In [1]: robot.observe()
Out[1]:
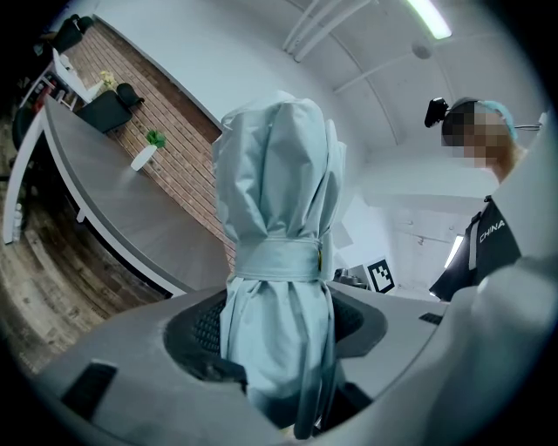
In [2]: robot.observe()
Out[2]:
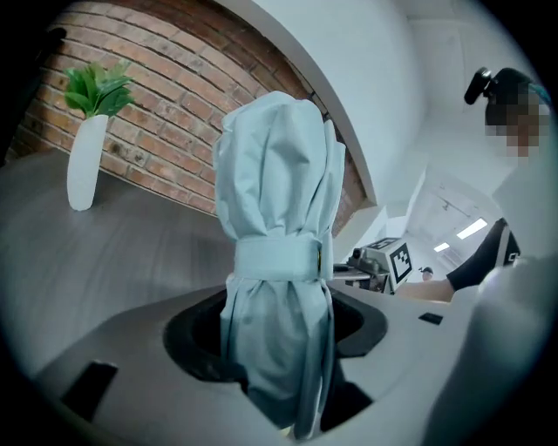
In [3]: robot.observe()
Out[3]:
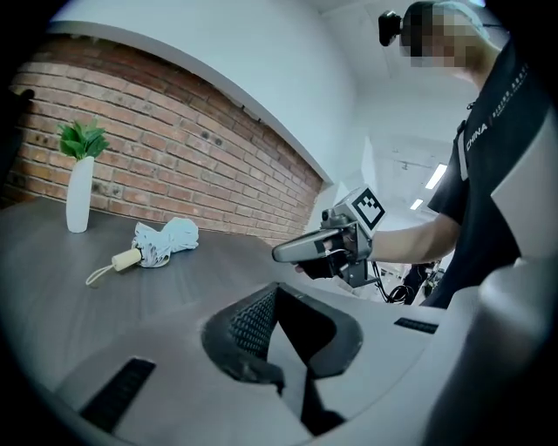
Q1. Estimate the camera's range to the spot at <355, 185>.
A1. about 1342 millimetres

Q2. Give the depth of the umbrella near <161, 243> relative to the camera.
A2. about 258 millimetres

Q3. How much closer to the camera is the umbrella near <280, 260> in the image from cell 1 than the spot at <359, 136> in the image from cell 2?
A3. 423 millimetres

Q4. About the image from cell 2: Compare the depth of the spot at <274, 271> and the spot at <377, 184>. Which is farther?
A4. the spot at <377, 184>

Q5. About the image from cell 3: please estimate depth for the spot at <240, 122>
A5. about 599 millimetres

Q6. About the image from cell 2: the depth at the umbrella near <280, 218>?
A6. about 91 millimetres

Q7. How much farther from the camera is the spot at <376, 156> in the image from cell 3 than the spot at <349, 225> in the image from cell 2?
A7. 1142 millimetres

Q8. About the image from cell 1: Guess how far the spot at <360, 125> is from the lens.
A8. about 1527 millimetres

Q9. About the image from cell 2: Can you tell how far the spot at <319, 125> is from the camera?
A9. about 87 millimetres

